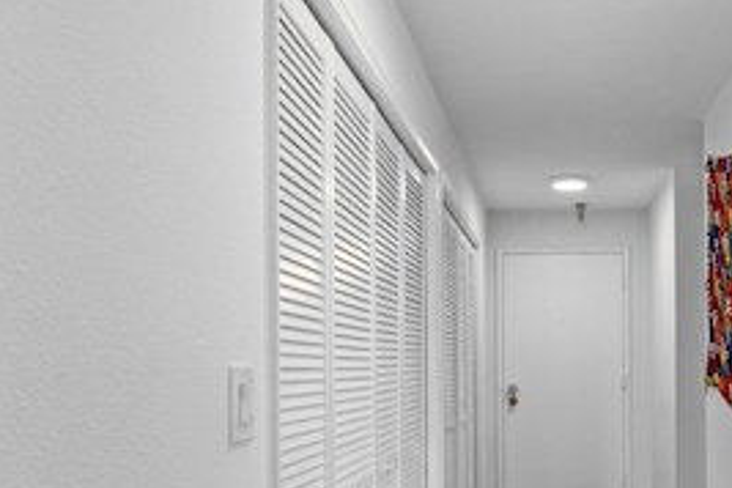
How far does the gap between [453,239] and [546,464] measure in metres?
2.15

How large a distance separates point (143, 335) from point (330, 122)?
101 centimetres

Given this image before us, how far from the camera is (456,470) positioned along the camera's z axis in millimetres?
4102

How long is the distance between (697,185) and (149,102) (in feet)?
12.1

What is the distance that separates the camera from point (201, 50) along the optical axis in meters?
1.23

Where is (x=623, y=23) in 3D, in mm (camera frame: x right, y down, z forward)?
(841, -706, 2547)

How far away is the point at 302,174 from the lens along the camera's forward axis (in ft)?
5.69

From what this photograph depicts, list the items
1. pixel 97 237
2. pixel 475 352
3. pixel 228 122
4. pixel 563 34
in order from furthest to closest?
pixel 475 352 → pixel 563 34 → pixel 228 122 → pixel 97 237

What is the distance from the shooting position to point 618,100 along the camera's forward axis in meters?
3.25

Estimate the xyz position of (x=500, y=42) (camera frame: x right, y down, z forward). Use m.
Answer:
(0.48, -0.68, 2.79)

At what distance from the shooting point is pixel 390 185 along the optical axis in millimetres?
2580

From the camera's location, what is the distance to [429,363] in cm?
306

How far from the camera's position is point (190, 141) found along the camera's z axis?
1179mm

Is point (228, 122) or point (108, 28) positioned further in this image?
point (228, 122)

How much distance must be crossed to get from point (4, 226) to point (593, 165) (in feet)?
12.8

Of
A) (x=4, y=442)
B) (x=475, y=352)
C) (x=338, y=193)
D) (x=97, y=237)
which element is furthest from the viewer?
(x=475, y=352)

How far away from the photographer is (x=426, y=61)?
3.03 meters

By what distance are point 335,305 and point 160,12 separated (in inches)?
36.8

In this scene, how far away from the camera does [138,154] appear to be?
1.04m

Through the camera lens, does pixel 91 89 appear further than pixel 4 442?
Yes

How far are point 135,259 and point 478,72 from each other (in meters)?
2.29

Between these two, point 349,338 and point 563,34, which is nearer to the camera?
point 349,338

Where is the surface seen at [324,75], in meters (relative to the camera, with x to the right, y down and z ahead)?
(-0.07, -0.36, 1.91)
